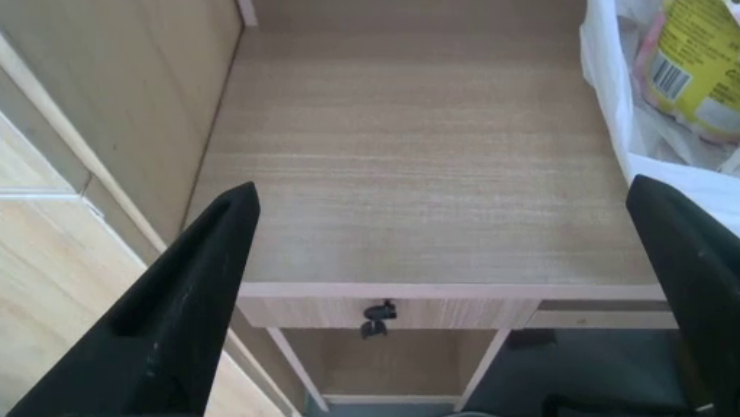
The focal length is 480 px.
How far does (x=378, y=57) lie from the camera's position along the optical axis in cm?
53.2

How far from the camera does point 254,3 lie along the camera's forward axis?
21.53 inches

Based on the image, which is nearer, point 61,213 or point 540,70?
point 61,213

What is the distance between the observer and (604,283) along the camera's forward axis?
1.222 feet

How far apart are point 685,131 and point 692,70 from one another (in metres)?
0.060

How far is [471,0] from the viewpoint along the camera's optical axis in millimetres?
594

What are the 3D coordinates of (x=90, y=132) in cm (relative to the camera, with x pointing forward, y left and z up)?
(28.8, 16.2, 4.4)

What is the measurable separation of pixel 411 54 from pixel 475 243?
0.819 ft

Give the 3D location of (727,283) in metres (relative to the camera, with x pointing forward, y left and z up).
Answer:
(0.084, -0.067, -0.014)

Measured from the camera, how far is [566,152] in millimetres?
451

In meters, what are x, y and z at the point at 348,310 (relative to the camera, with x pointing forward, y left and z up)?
(0.458, 0.019, -0.098)

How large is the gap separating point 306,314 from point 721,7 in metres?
0.468

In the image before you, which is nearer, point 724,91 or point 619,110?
point 619,110

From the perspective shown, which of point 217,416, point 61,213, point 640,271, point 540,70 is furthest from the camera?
point 217,416

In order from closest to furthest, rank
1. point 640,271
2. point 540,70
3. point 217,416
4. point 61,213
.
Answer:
point 61,213 < point 640,271 < point 540,70 < point 217,416

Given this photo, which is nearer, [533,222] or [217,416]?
[533,222]

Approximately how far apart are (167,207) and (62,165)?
0.367 ft

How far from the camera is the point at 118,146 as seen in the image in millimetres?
317

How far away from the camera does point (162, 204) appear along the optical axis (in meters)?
0.378

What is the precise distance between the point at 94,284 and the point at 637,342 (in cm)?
109.7

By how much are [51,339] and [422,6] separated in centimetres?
56.3

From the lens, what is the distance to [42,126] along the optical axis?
26.2cm

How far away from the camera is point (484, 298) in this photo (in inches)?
15.53
